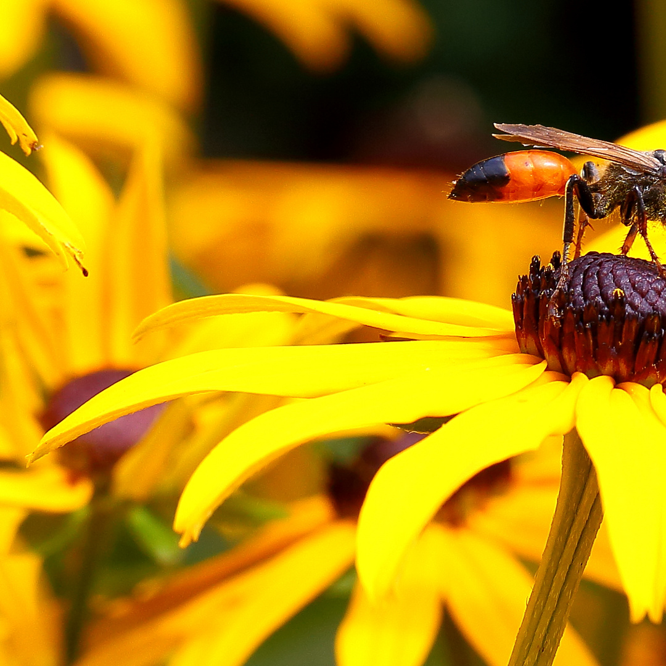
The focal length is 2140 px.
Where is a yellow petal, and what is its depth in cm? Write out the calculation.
Location: (260, 377)
Edge pixels: (48, 432), (488, 345)
Size in the image = √((488 - 48)² + (432 - 345)²) = 449 px
Real size ≈ 2.7 cm
Distance from the camera = focal length × real size / size in the image = 2140 × 2.7 / 449 = 12.9 cm
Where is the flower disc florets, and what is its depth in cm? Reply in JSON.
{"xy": [628, 322], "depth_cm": 13.7}
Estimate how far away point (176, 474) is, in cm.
15.1
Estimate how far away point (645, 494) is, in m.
0.117
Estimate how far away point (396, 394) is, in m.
0.127
